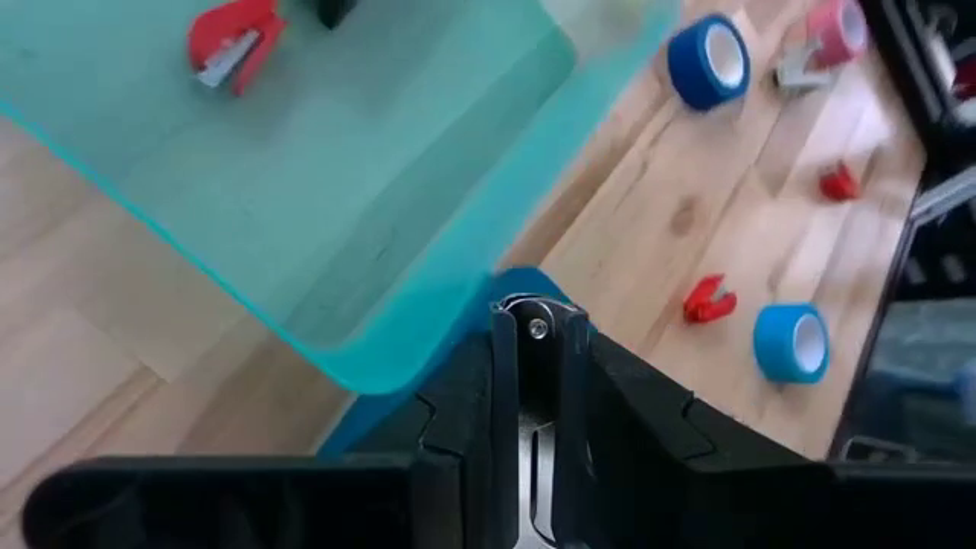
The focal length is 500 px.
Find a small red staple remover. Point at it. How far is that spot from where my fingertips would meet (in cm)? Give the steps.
Where the fingertips would meet: at (537, 365), depth ~ 11.0 cm
Small red staple remover: at (709, 304), depth ~ 32.8 cm
Ahead = object depth - fingertip depth = 32.8 - 11.0 = 21.8 cm
Right of the fingertips ~ 13.5 cm
Down from the fingertips ~ -0.2 cm
Total distance = sqrt(ahead**2 + right**2 + down**2) = sqrt(21.8**2 + 13.5**2 + (-0.2)**2) = 25.6 cm
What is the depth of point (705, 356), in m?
0.34
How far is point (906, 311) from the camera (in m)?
0.53
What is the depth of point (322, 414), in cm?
21.0
